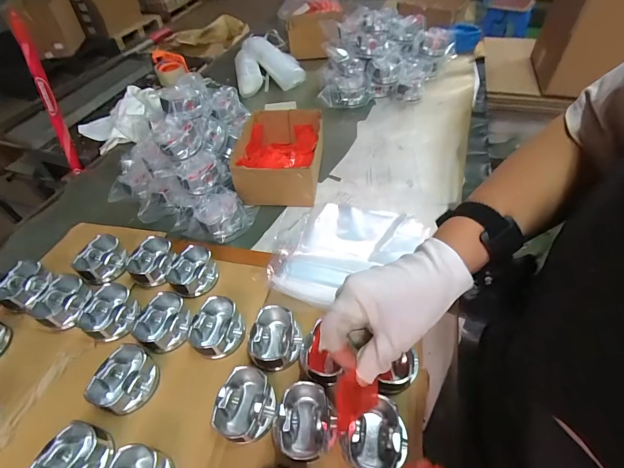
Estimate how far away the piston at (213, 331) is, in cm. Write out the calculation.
Endpoints: (216, 295), (216, 358)
Real size ≈ 8.4 cm
Size in the image = 358 - 295 = 63 px
Focal length ≈ 330 px
Depth = focal length * real size / size in the image = 330 * 8.4 / 63 = 44.0 cm
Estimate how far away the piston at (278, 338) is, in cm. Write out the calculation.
Endpoints: (274, 304), (274, 372)
Real size ≈ 8.6 cm
Size in the image = 372 - 304 = 68 px
Depth = focal length * real size / size in the image = 330 * 8.6 / 68 = 41.7 cm
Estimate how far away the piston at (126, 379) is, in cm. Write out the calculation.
Endpoints: (143, 348), (89, 403)
Real size ≈ 9.5 cm
Size in the image = sqrt((143 - 89)^2 + (403 - 348)^2) = 77 px
Depth = focal length * real size / size in the image = 330 * 9.5 / 77 = 40.7 cm
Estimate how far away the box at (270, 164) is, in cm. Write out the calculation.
Endpoints: (276, 110), (276, 205)
Real size ≈ 19.2 cm
Size in the image = 205 - 110 = 95 px
Depth = focal length * real size / size in the image = 330 * 19.2 / 95 = 66.7 cm
